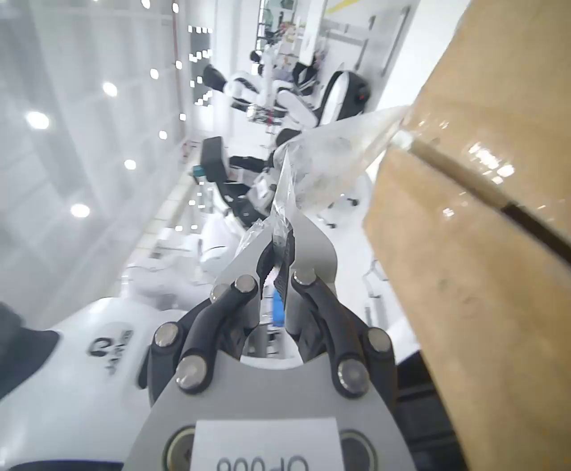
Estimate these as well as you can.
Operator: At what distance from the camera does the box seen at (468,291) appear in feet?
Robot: 0.4
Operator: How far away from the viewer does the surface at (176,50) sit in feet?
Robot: 17.9
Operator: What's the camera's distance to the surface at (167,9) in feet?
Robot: 16.0
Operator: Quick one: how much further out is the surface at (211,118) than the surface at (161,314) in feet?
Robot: 19.1
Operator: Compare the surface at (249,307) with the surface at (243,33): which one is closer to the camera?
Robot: surface at (249,307)
